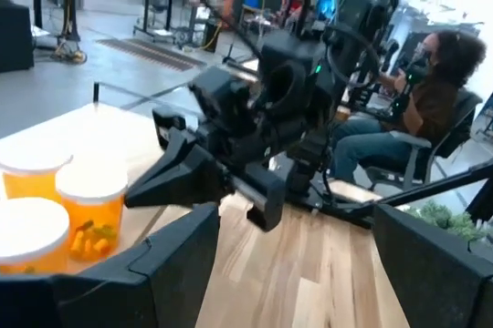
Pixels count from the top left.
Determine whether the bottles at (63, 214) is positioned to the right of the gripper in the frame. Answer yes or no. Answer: No
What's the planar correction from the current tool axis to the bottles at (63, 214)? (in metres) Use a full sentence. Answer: It's 0.139 meters to the left and 0.033 meters down in the gripper's frame.
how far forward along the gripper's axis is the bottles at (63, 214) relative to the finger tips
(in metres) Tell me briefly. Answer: That'd be 0.060 meters.
